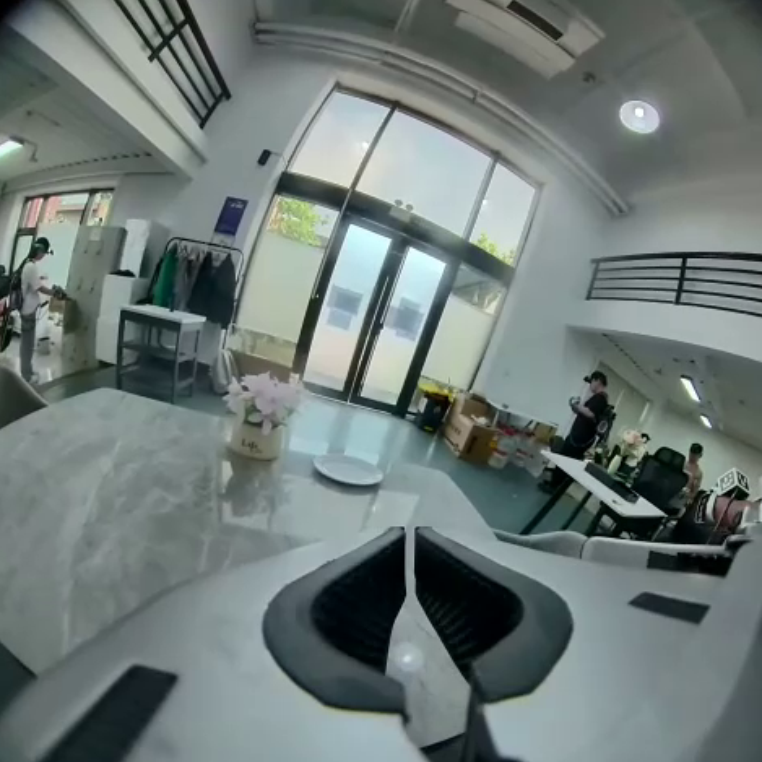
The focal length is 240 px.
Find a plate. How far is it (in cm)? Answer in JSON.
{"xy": [350, 471], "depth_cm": 58.7}
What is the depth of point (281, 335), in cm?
282.4
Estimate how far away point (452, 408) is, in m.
3.304
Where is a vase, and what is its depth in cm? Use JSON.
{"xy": [254, 419], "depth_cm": 44.3}
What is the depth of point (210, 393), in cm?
208.8
